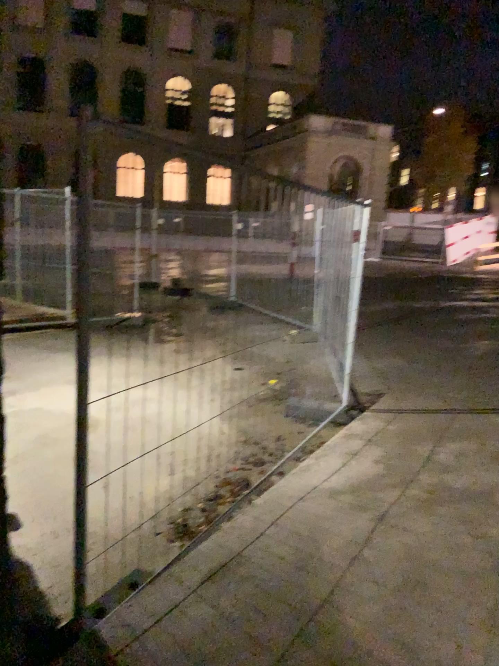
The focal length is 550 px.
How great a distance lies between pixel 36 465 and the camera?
3.72 meters

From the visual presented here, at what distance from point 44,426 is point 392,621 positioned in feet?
10.2

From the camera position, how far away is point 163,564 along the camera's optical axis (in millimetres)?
2412

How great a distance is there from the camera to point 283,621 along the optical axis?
6.73 feet

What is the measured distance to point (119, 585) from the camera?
2.29 m

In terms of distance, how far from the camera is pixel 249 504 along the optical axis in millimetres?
3051

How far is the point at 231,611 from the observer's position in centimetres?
207

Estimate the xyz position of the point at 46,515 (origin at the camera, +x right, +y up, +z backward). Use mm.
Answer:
(-1139, -1069, -3129)

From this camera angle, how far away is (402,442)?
14.2ft

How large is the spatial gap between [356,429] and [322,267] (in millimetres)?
1410

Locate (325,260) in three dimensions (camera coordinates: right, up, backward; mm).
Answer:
(572, 491, -4152)

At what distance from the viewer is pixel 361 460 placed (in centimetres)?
386

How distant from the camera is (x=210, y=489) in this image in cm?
336

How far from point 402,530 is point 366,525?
0.19m

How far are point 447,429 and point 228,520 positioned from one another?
2586 millimetres

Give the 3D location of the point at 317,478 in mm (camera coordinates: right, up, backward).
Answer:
(430, -958, -3471)

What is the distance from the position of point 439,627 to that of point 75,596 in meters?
1.37
